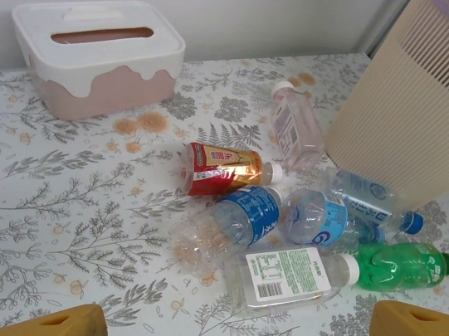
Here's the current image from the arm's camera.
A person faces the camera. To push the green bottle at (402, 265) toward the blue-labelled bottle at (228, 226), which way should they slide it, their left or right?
right
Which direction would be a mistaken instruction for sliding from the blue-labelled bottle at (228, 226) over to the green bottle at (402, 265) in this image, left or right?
left
